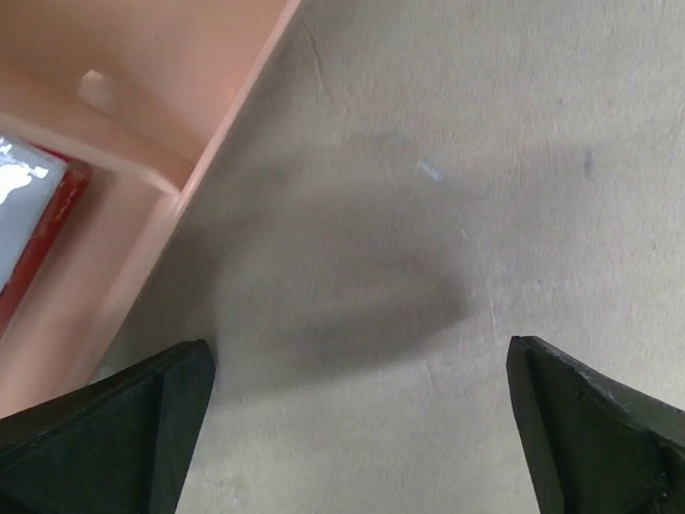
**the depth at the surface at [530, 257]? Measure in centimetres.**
roughly 16.4 centimetres

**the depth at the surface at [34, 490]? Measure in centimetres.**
roughly 7.9 centimetres

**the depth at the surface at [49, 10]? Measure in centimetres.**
roughly 12.9 centimetres

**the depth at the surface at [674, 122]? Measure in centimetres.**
roughly 16.1 centimetres

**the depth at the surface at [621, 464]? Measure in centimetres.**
roughly 8.0 centimetres

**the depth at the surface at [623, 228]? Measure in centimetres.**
roughly 16.7 centimetres

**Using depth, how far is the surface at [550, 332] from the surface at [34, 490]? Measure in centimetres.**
roughly 15.0 centimetres

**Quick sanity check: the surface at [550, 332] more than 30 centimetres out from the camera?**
nope

